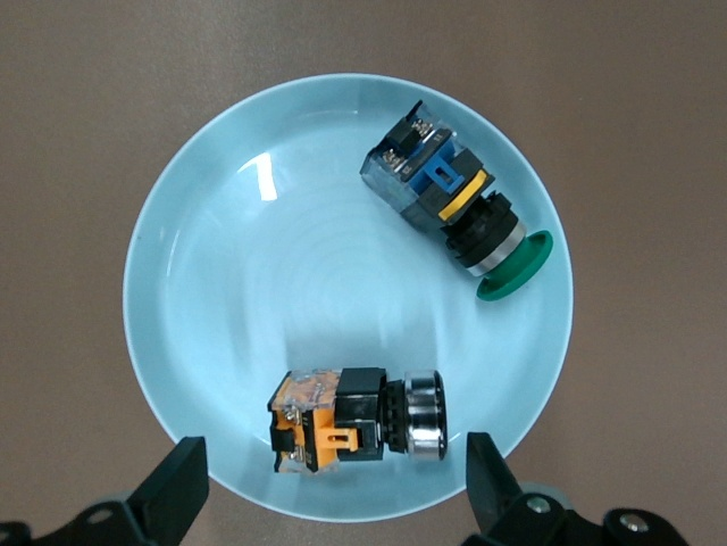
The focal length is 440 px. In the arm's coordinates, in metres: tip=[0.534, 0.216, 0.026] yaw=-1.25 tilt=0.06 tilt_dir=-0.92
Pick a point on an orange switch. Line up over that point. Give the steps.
Orange switch: pixel (341, 421)
Going straight down, the gripper lands at: (339, 442)
Gap right in the picture ~ 0.002 m
Gap up in the picture ~ 0.008 m
Picture right, in the arm's axes = (cos(yaw), sin(yaw)) = (cos(-1.25), sin(-1.25)) = (0.315, -0.949)
Picture up, in the arm's axes = (-sin(yaw), cos(yaw)) = (0.949, 0.315)
Move = gap right * picture right + gap up * picture up = 0.002 * (0.315, -0.949) + 0.008 * (0.949, 0.315) = (0.008, 0.001) m
New position = tip + move = (0.534, 0.216) + (0.008, 0.001) = (0.542, 0.217) m
Length of the move = sqrt(0.008**2 + 0.001**2) = 0.008 m
Already lined up (within 0.02 m)? 0.008 < 0.02, so yes
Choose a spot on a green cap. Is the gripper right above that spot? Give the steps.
Green cap: pixel (517, 267)
Going straight down, the gripper lands at: (339, 442)
Gap right in the picture ~ 0.072 m
Gap up in the picture ~ 0.064 m
Picture right, in the arm's axes = (cos(yaw), sin(yaw)) = (cos(-1.25), sin(-1.25)) = (0.315, -0.949)
Picture up, in the arm's axes = (-sin(yaw), cos(yaw)) = (0.949, 0.315)
Move = gap right * picture right + gap up * picture up = 0.072 * (0.315, -0.949) + 0.064 * (0.949, 0.315) = (0.083, -0.048) m
New position = tip + move = (0.534, 0.216) + (0.083, -0.048) = (0.617, 0.168) m
Length of the move = sqrt(0.083**2 + (-0.048)**2) = 0.096 m
Lined up (within 0.02 m)? 0.096 >= 0.02, so no
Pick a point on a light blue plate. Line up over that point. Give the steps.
Light blue plate: pixel (251, 284)
Going straight down, the gripper lands at: (339, 442)
Gap right in the picture ~ -0.038 m
Gap up in the picture ~ 0.058 m
Picture right, in the arm's axes = (cos(yaw), sin(yaw)) = (cos(-1.25), sin(-1.25)) = (0.315, -0.949)
Picture up, in the arm's axes = (-sin(yaw), cos(yaw)) = (0.949, 0.315)
Move = gap right * picture right + gap up * picture up = -0.038 * (0.315, -0.949) + 0.058 * (0.949, 0.315) = (0.043, 0.054) m
New position = tip + move = (0.534, 0.216) + (0.043, 0.054) = (0.577, 0.270) m
Length of the move = sqrt(0.043**2 + 0.054**2) = 0.069 m
Already lined up (within 0.02 m)? 0.069 >= 0.02, so no
